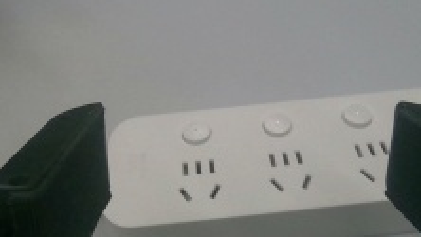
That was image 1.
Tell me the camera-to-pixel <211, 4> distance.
About 36.6 centimeters.

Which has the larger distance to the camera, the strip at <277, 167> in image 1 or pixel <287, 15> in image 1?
Pixel <287, 15> in image 1.

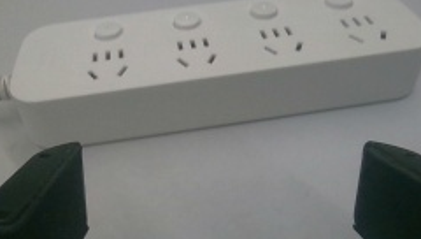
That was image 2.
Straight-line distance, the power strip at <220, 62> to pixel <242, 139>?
About 3.9 centimeters.

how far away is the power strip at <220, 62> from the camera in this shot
About 18.0 centimeters.

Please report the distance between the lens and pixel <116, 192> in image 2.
About 16.5 centimeters.

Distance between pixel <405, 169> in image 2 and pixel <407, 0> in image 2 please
About 24.8 centimeters.

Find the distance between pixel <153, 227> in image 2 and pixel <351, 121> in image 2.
About 11.3 centimeters.

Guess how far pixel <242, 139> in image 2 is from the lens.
About 18.9 centimeters.

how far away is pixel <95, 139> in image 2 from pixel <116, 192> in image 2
About 3.1 centimeters.

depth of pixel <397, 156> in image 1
About 9.7 centimeters.

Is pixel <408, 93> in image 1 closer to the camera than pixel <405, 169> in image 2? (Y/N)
N.

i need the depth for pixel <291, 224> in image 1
About 19.0 centimeters.

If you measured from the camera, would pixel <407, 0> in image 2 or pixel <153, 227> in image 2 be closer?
Pixel <153, 227> in image 2.

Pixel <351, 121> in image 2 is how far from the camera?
About 19.8 centimeters.

